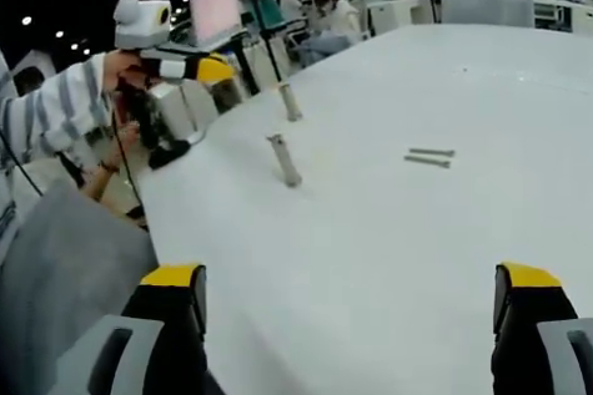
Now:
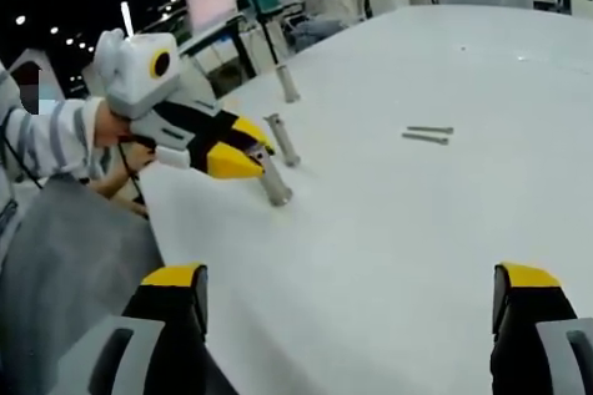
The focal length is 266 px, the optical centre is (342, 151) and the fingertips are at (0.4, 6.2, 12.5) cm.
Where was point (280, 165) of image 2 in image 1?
[281, 184]
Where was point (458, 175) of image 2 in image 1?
[459, 196]
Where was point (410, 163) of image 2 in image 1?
[411, 184]
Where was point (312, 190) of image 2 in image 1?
[314, 208]
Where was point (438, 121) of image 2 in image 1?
[441, 144]
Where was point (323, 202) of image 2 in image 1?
[324, 221]
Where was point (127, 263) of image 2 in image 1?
[126, 271]
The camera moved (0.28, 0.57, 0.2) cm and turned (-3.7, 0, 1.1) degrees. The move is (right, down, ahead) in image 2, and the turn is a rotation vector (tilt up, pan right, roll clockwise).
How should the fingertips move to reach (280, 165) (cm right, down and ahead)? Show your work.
In image 1: (281, 184)
Lens distortion: small
Without the rotation = (281, 184) rotated by (3.7, 0, -1.1) degrees = (282, 168)
Disparity in y = 168 - 165 = 3 px, too small to triangulate
Depth by eye: about 31.1 cm
Right of the camera: about -7.4 cm
Down from the camera: about 1.6 cm
From the fingertips = (right, down, depth) - fingertips = (-7.4, 1.6, 31.1) - (0.4, 6.2, 12.5) = (-7.8, -4.6, 18.6) cm
Between the fingers? no
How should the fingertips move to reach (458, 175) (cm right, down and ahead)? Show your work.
In image 1: (459, 196)
Lens distortion: small
Without the rotation = (459, 196) rotated by (3.7, 0, -1.1) degrees = (459, 176)
Disparity in x = 459 - 458 = 1 px, too small to triangulate
Depth by eye: about 22.2 cm
Right of the camera: about 10.5 cm
Down from the camera: about 2.1 cm
From the fingertips = (right, down, depth) - fingertips = (10.5, 2.1, 22.2) - (0.4, 6.2, 12.5) = (10.1, -4.1, 9.7) cm
Between the fingers? no
